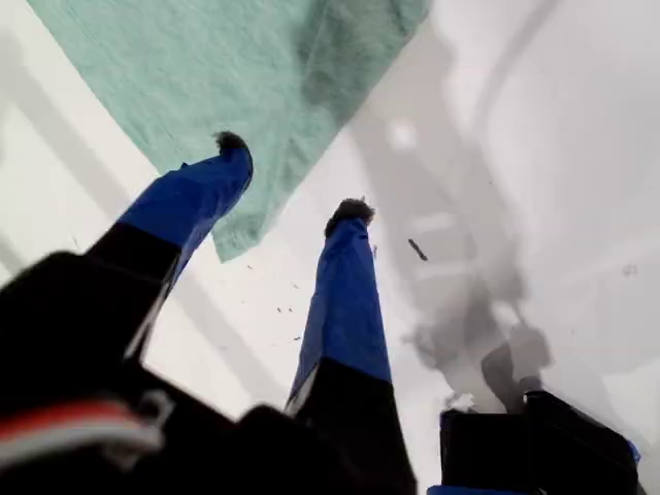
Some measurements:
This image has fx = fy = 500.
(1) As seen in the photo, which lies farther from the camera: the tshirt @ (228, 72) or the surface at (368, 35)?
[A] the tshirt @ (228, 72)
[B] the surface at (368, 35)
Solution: [A] the tshirt @ (228, 72)
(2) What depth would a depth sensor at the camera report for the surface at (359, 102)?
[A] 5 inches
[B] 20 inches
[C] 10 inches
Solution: [C] 10 inches
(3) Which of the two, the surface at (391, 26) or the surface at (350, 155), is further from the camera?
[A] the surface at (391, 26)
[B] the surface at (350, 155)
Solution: [B] the surface at (350, 155)
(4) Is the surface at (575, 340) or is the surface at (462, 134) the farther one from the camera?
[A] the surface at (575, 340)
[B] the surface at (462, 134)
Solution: [A] the surface at (575, 340)
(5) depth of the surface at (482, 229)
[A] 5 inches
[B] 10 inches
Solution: [B] 10 inches
